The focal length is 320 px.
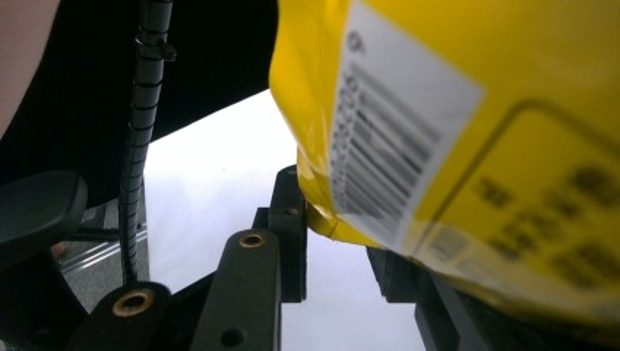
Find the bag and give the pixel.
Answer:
(410, 146)

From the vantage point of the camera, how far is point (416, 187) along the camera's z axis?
0.200ft

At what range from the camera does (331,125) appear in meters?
0.07

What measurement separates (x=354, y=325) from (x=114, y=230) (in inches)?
50.34

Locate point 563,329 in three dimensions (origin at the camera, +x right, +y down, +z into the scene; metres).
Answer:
(0.041, 0.025, 0.051)

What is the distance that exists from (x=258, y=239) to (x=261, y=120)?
299 millimetres

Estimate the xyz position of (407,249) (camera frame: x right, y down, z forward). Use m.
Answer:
(0.023, 0.017, 0.074)

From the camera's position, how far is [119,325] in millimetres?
55

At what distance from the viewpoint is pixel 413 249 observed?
0.239 ft

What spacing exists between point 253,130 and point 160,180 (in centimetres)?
11.4

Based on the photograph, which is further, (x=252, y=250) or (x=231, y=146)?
(x=231, y=146)

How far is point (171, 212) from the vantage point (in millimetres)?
304

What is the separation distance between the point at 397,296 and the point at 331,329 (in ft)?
0.42

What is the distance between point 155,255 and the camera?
10.80 inches

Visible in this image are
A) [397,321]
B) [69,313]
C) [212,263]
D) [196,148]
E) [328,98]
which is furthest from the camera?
[196,148]

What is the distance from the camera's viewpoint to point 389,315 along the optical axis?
193mm

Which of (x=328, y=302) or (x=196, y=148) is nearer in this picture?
(x=328, y=302)

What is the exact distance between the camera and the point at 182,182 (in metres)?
0.33
